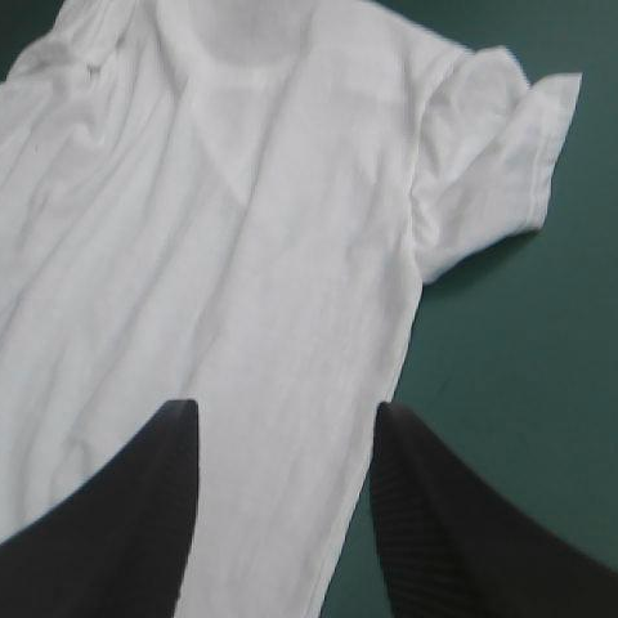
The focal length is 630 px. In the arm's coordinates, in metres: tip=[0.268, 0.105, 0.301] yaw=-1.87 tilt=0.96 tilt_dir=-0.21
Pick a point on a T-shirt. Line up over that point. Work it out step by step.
T-shirt: at (191, 219)
Spot straight below the gripper: (331, 605)
Offset right in the image ≈ -0.090 m
Offset up in the image ≈ 0.236 m
Image right, in the arm's axes = (cos(yaw), sin(yaw)) = (cos(-1.87), sin(-1.87)) = (-0.295, -0.956)
Image up, in the arm's axes = (-sin(yaw), cos(yaw)) = (0.956, -0.295)
Move = offset right · image right + offset up · image up = -0.090 · (-0.295, -0.956) + 0.236 · (0.956, -0.295) = (0.252, 0.016) m
Target = tip + move = (0.268, 0.105) + (0.252, 0.016) = (0.520, 0.121) m
Distance to move = √(0.252² + 0.016²) = 0.253 m
Lined up before moving (within 0.02 m)? 0.253 ≥ 0.02, so no
